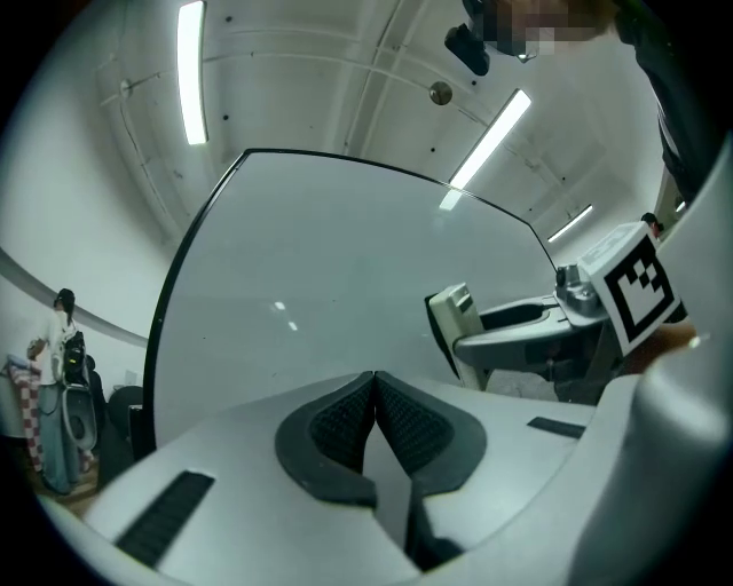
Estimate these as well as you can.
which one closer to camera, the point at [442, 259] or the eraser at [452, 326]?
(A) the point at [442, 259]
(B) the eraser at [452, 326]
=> B
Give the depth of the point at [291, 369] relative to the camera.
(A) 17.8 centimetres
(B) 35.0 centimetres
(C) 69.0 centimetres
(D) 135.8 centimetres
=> A
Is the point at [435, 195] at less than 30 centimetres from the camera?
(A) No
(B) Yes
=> A
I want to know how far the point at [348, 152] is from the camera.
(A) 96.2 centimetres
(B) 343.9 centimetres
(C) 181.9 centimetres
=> C
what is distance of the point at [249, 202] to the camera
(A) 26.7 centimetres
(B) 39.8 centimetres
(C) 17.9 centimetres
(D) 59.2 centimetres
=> A
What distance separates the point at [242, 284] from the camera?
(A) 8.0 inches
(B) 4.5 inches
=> A
